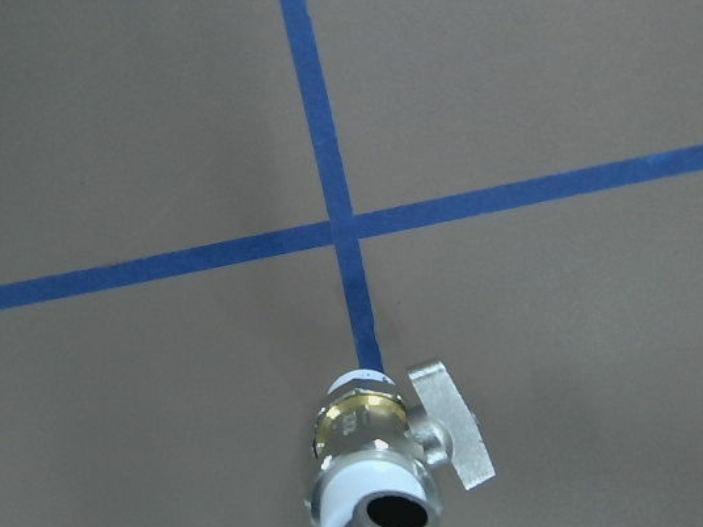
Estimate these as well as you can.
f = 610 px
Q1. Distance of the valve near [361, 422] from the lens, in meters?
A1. approximately 0.203 m

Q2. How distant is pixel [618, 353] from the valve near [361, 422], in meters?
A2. approximately 0.121 m

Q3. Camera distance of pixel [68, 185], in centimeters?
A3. approximately 24.0 cm

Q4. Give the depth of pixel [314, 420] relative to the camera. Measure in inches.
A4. approximately 10.2 in

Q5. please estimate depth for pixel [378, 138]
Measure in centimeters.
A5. approximately 23.8 cm

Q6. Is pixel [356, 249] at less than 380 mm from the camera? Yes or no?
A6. yes

